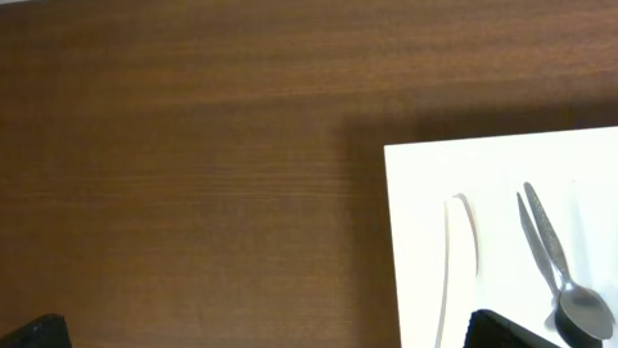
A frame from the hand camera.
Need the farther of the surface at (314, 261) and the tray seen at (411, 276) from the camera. The surface at (314, 261) lies farther out.
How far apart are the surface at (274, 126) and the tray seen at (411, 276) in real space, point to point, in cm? About 19.2 centimeters apart.
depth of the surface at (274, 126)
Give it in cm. The camera is 41.9 centimeters from the surface at (274, 126).
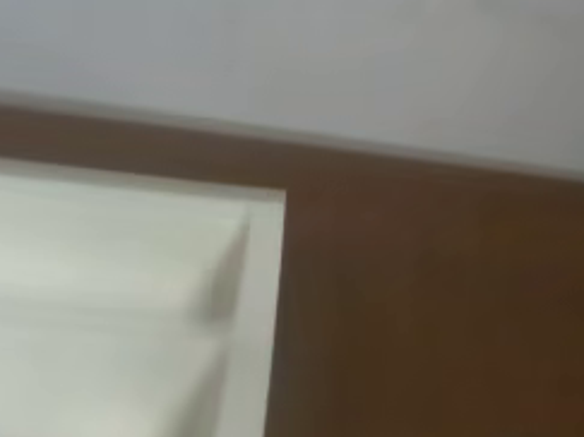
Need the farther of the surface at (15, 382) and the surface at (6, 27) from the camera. The surface at (6, 27) lies farther out.
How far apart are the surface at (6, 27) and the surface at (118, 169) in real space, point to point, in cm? About 16.2 centimeters apart.
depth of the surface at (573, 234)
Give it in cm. The camera is 55.1 centimeters from the surface at (573, 234).
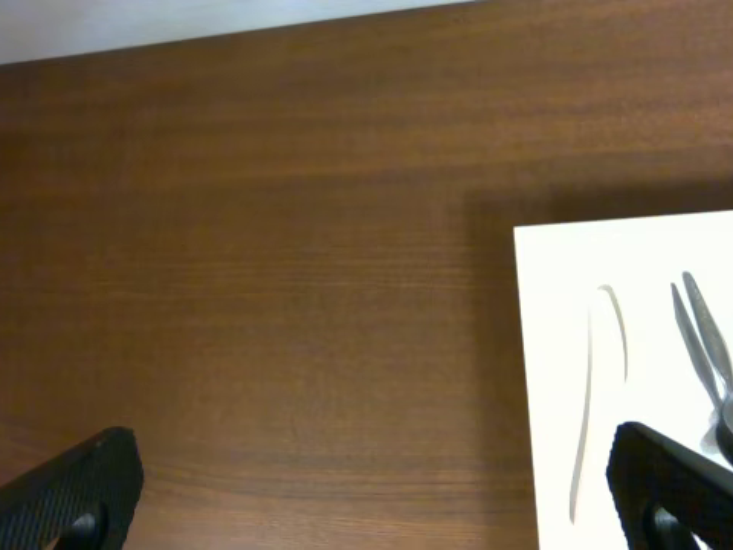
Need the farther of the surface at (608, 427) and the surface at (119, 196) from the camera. The surface at (119, 196) lies farther out.
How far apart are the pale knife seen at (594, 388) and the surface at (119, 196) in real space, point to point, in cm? About 44.7 centimeters apart.
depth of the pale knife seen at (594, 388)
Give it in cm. The camera is 35.8 centimeters from the pale knife seen at (594, 388).
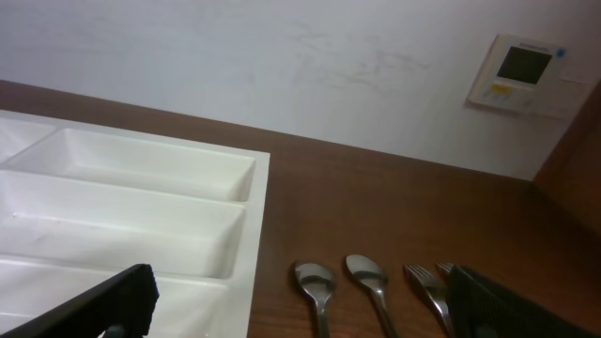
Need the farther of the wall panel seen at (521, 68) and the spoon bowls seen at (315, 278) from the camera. The wall panel lies farther out.
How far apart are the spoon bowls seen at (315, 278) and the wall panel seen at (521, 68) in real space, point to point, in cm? About 54.9 centimeters apart.
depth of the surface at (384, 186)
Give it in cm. The camera is 52.3 centimeters from the surface at (384, 186).
